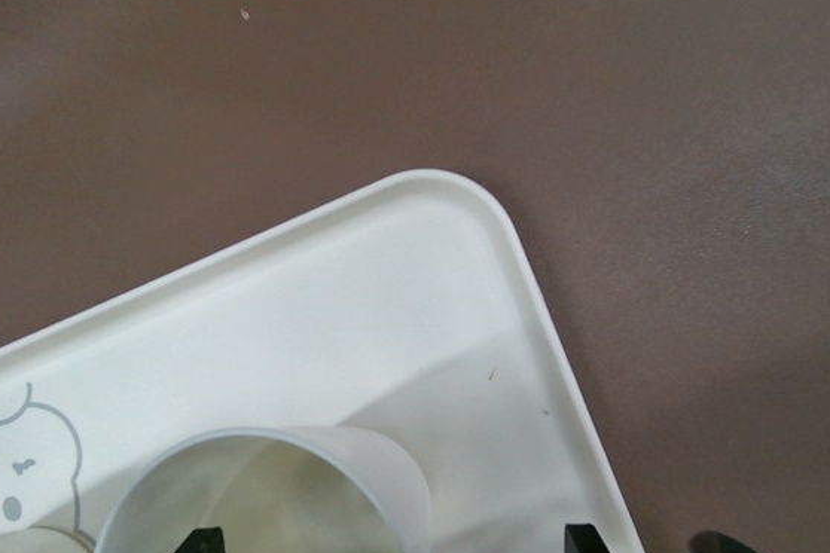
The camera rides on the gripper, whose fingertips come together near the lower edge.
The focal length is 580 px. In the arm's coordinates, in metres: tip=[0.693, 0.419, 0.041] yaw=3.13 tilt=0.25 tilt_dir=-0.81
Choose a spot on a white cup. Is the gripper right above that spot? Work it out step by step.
White cup: at (320, 509)
Spot straight below the gripper: (407, 516)
Offset right in the picture ≈ -0.035 m
Offset up in the picture ≈ -0.003 m
Picture right, in the arm's axes = (cos(yaw), sin(yaw)) = (cos(3.13), sin(3.13)) = (-1.000, 0.012)
Picture up, in the arm's axes = (-sin(yaw), cos(yaw)) = (-0.012, -1.000)
Move = offset right · picture right + offset up · picture up = -0.035 · (-1.000, 0.012) + (-0.003) · (-0.012, -1.000) = (0.035, 0.003) m
Target = tip + move = (0.693, 0.419) + (0.035, 0.003) = (0.728, 0.422) m
Distance to move = √(0.035² + 0.003²) = 0.035 m
Lined up (within 0.02 m)? 0.035 ≥ 0.02, so no
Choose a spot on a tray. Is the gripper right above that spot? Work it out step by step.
Tray: at (387, 311)
Spot straight below the gripper: (407, 516)
Offset right in the picture ≈ -0.010 m
Offset up in the picture ≈ 0.067 m
Picture right, in the arm's axes = (cos(yaw), sin(yaw)) = (cos(3.13), sin(3.13)) = (-1.000, 0.012)
Picture up, in the arm's axes = (-sin(yaw), cos(yaw)) = (-0.012, -1.000)
Move = offset right · picture right + offset up · picture up = -0.010 · (-1.000, 0.012) + 0.067 · (-0.012, -1.000) = (0.009, -0.067) m
Target = tip + move = (0.693, 0.419) + (0.009, -0.067) = (0.702, 0.352) m
Distance to move = √(0.009² + (-0.067)²) = 0.068 m
Lined up (within 0.02 m)? 0.068 ≥ 0.02, so no
